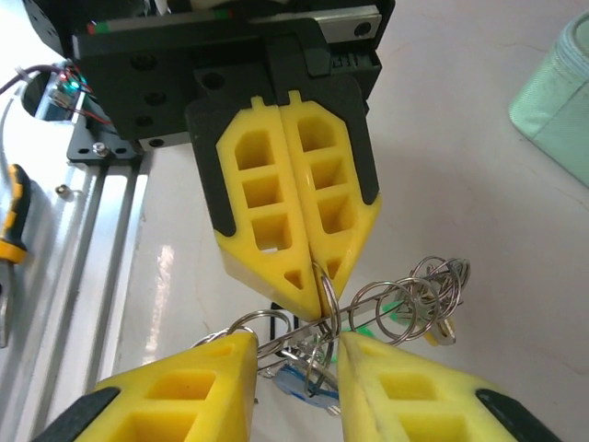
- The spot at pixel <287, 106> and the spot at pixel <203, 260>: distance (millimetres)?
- About 221 millimetres.
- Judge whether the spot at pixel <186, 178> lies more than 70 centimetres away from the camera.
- No.
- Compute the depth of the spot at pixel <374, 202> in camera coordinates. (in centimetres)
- About 11 centimetres.
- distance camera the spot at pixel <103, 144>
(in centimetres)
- About 34 centimetres.
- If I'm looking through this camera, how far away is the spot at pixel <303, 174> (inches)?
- About 4 inches.
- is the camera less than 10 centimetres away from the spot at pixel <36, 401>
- No.
